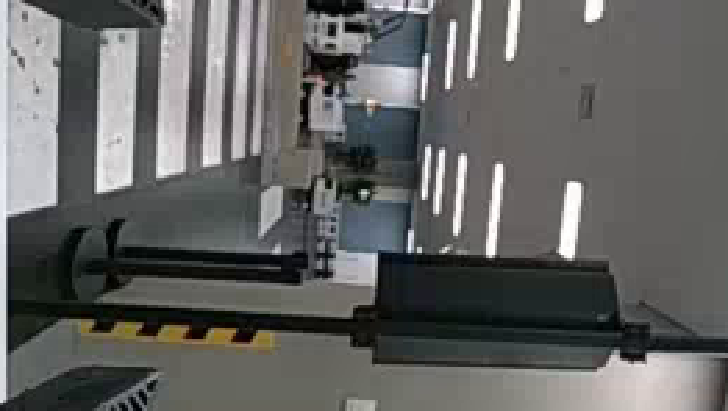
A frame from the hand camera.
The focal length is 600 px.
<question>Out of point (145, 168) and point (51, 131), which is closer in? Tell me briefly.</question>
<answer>That would be point (51, 131).</answer>
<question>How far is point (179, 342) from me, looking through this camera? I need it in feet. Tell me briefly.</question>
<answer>Close to 8.1 feet.</answer>
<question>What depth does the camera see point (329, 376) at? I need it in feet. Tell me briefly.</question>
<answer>The camera is 8.2 feet from point (329, 376).</answer>
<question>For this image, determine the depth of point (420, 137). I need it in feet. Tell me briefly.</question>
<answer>That's 35.8 feet.</answer>
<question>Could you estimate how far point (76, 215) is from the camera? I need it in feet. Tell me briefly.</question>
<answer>That's 7.9 feet.</answer>
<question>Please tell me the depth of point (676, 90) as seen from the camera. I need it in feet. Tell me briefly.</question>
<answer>10.3 feet.</answer>
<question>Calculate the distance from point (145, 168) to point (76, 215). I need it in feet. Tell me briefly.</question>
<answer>Somewhere around 2.5 feet.</answer>
